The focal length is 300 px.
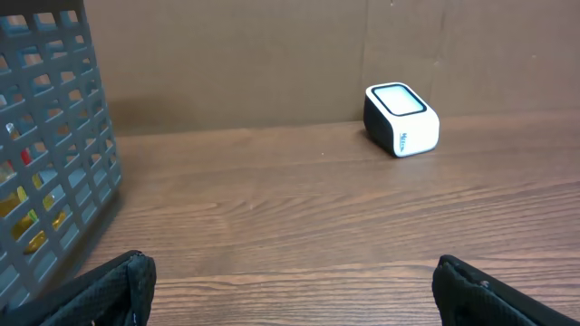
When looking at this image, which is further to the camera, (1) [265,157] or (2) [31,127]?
(1) [265,157]

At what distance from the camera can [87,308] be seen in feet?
0.224

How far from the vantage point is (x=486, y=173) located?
431 mm

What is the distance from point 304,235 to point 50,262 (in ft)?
0.793

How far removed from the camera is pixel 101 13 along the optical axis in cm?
52.8

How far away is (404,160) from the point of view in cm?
47.4

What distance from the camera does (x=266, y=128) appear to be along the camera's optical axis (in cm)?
61.6

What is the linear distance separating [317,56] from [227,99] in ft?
0.662

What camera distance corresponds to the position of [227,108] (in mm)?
618

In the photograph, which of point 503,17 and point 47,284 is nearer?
point 47,284

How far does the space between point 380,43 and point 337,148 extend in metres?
0.220

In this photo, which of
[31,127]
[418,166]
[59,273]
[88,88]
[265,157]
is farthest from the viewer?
[265,157]

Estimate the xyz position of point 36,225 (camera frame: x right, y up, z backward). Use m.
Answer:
(-0.205, -0.050, -0.234)

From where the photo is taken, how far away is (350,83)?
0.594 m

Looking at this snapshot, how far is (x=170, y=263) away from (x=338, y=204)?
0.212 m

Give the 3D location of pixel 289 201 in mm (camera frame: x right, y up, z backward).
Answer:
(-2, -51, -398)

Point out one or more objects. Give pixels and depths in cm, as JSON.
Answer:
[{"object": "scanner", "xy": [401, 119], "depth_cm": 46.4}]

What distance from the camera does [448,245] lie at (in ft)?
1.038
